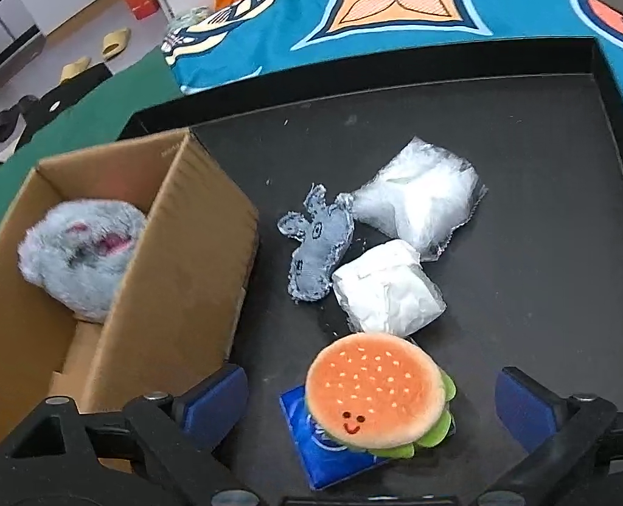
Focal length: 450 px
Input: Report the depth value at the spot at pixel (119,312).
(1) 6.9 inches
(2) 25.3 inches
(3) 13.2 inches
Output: (1) 6.9 inches
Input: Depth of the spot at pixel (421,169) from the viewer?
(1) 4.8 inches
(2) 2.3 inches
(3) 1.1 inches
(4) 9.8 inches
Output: (4) 9.8 inches
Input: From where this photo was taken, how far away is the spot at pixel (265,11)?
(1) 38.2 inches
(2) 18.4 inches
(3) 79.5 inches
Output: (2) 18.4 inches
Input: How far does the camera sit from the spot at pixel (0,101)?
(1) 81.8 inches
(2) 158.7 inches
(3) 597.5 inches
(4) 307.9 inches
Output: (1) 81.8 inches
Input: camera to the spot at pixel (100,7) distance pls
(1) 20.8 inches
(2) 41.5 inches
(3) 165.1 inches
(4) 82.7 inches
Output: (4) 82.7 inches
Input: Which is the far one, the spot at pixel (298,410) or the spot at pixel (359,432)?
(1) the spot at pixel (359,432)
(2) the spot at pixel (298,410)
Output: (2) the spot at pixel (298,410)
